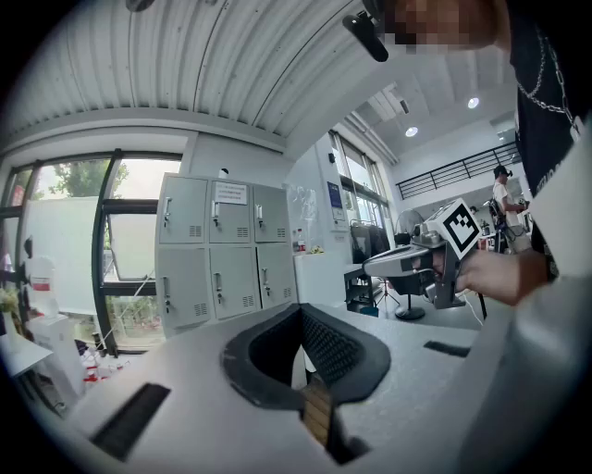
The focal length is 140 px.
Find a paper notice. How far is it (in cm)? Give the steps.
Pixel: (232, 193)
Edges: (214, 192), (247, 195)
Span in the image = √((247 - 214)² + (195 - 192)²) = 33 px
Real span ≈ 22.3 cm
Depth = focal length × real span / span in the image = 140 × 22.3 / 33 = 94.6 cm
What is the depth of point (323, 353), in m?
0.074
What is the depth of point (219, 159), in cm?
130.5
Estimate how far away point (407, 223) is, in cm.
164.3
